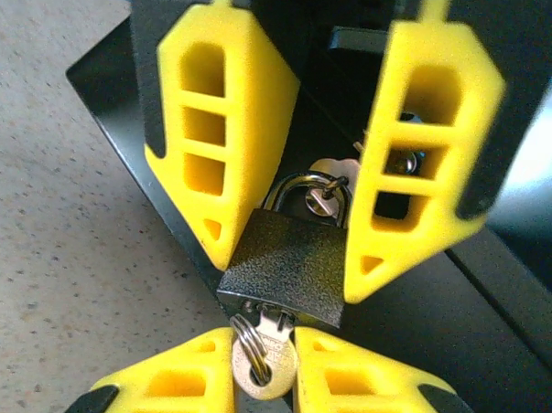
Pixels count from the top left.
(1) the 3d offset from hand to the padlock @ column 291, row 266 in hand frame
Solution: To get to the padlock @ column 291, row 266: 0.3 inches to the right, 0.8 inches up and 0.3 inches forward.
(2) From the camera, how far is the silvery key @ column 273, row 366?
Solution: The camera is 3.2 inches from the silvery key @ column 273, row 366.
